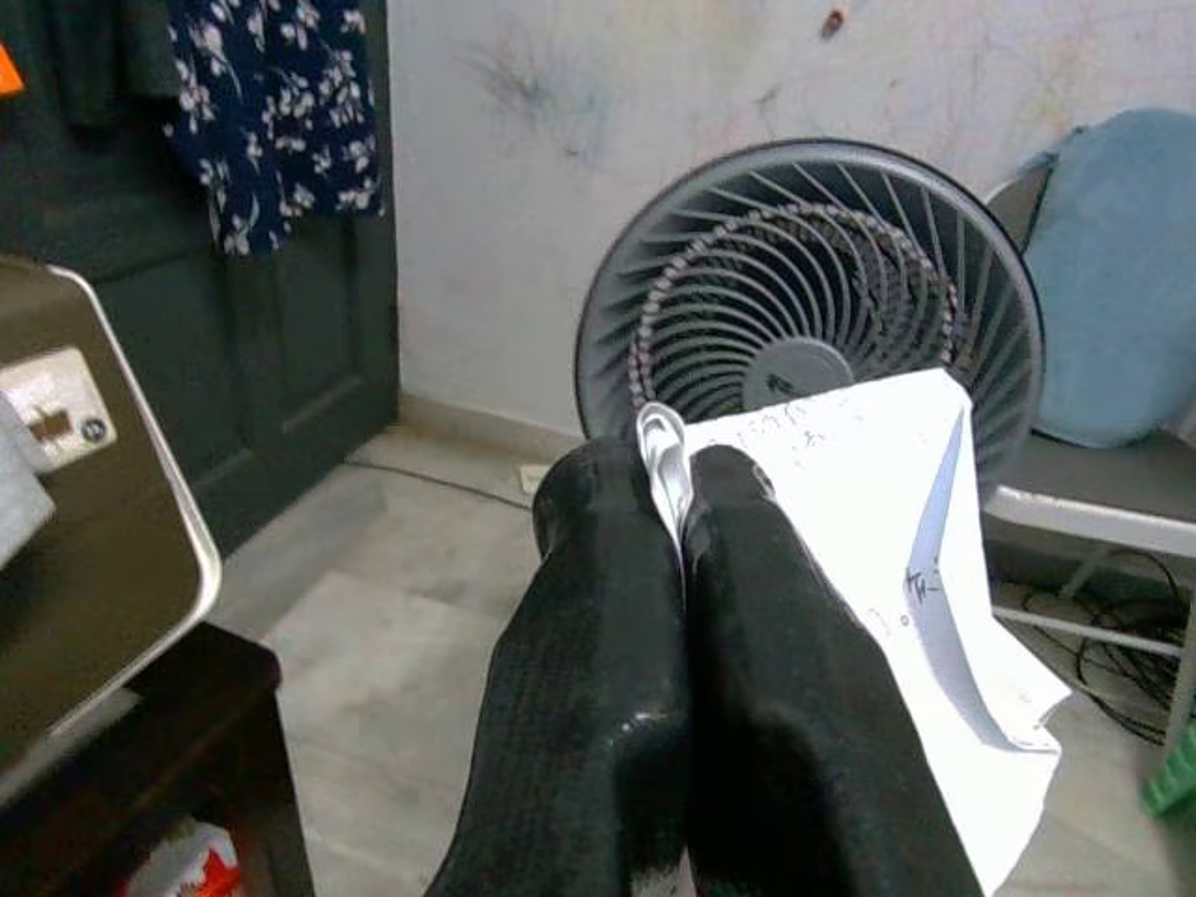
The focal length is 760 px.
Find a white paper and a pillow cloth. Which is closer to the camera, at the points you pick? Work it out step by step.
White paper: pixel (869, 466), depth ≈ 12.3 cm
Pillow cloth: pixel (1110, 253), depth ≈ 98.6 cm
Depths: 12.3 < 98.6
Closer to the camera: white paper
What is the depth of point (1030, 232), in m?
1.040
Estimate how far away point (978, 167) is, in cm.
111.5
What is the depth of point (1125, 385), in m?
0.989
